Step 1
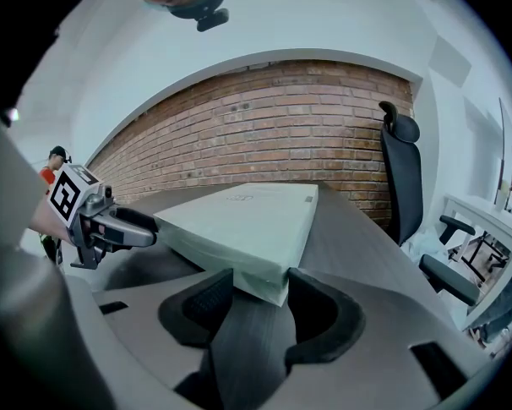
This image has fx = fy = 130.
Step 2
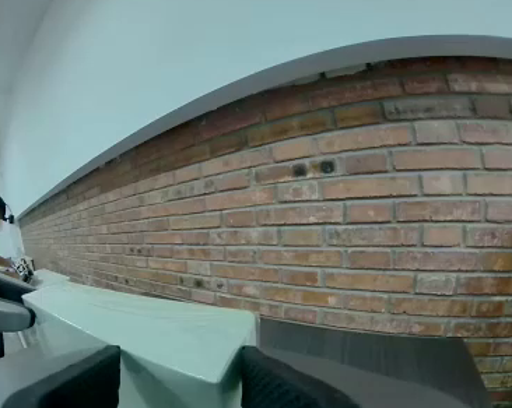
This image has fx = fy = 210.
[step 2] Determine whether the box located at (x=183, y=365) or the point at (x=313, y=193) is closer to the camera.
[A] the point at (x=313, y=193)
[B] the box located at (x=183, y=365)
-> B
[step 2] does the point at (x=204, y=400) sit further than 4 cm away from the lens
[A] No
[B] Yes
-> B
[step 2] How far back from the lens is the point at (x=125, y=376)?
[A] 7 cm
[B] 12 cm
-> A
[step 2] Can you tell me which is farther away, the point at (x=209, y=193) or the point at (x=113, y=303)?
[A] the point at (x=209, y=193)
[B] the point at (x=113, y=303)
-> A
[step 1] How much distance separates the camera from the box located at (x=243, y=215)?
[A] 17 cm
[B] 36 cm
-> A
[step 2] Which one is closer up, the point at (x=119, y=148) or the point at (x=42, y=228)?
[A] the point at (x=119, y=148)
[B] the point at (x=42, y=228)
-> A
